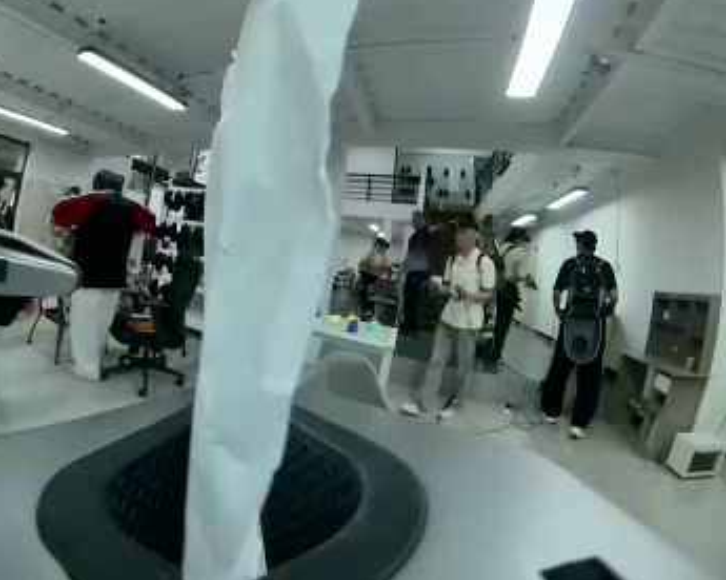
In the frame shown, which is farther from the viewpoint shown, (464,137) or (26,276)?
(464,137)

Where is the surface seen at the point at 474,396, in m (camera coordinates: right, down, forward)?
(1.164, 1.088, 3.417)

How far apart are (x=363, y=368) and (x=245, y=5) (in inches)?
91.51

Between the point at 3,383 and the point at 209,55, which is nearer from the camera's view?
the point at 3,383

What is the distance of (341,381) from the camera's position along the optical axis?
155.0cm

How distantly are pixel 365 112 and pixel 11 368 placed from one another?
12.558 feet

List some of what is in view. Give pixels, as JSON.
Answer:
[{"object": "sheet", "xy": [270, 211]}]

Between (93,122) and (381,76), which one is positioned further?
(93,122)

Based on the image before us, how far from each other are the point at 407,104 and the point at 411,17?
1230mm

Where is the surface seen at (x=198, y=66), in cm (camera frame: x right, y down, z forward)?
(-136.4, -201.5, 213.0)

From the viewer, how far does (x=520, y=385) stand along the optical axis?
3381 millimetres

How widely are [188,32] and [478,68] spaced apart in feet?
7.61

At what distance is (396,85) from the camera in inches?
101.45

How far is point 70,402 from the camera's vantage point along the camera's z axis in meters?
1.52

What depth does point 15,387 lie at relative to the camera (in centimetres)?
132.1

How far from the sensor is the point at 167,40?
170.6 centimetres

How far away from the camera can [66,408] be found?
144.1cm

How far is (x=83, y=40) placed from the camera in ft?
4.32
